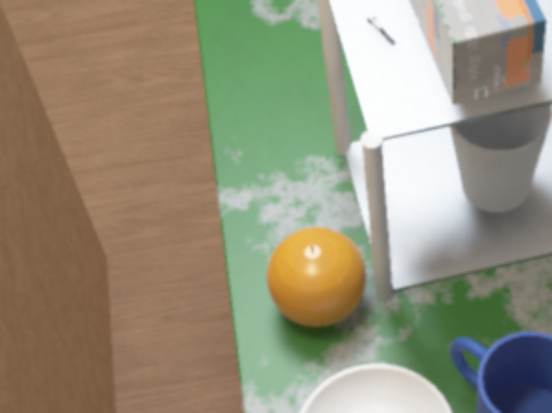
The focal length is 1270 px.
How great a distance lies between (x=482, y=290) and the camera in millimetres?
1082

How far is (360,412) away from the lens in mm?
1027

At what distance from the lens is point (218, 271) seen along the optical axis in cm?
203.5

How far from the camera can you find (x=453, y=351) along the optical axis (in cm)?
99.1

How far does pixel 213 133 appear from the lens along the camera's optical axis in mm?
1213

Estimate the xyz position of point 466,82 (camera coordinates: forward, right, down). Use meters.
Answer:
(0.903, 0.136, -0.089)

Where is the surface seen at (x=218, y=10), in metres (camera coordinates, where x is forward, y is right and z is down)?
(1.304, -0.058, -0.200)

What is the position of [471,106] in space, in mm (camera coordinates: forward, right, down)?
(919, 143, -74)

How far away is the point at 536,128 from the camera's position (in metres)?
1.09

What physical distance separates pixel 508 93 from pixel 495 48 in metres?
0.05

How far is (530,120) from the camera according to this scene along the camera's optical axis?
43.00 inches

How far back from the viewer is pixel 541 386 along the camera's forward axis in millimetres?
1017

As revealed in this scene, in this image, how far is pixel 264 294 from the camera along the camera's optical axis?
1.11m
